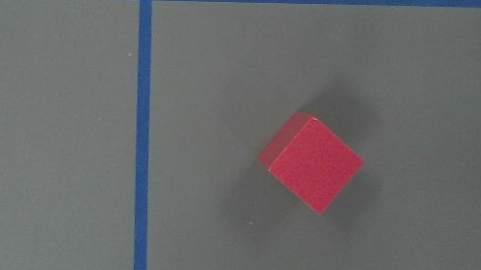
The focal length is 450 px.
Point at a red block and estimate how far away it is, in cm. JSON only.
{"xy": [307, 157], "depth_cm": 31.8}
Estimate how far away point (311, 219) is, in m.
0.37
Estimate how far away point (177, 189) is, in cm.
35.7
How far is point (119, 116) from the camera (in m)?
0.35
